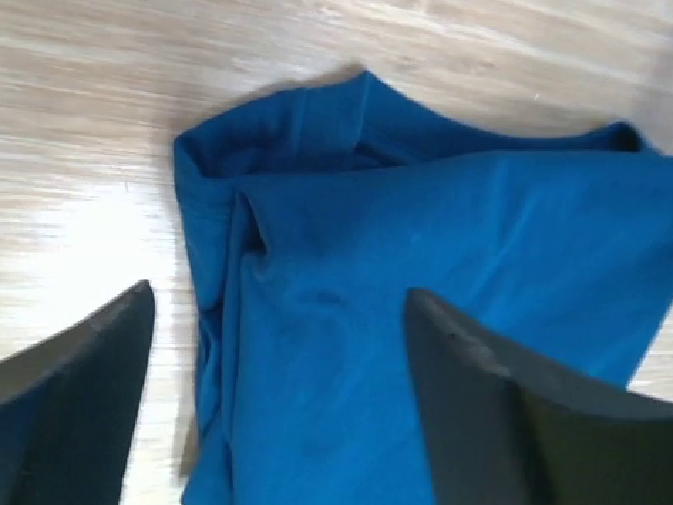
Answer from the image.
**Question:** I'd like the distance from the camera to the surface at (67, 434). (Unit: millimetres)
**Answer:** Estimated at 86 mm.

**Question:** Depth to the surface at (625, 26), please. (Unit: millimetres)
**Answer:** 248 mm or so.

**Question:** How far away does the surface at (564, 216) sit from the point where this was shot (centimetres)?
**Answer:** 22.9 cm.

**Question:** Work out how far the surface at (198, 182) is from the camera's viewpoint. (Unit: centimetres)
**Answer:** Approximately 18.4 cm.

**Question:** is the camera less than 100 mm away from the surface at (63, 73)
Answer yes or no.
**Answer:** no

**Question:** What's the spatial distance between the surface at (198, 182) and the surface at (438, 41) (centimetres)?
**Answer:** approx 10.8 cm

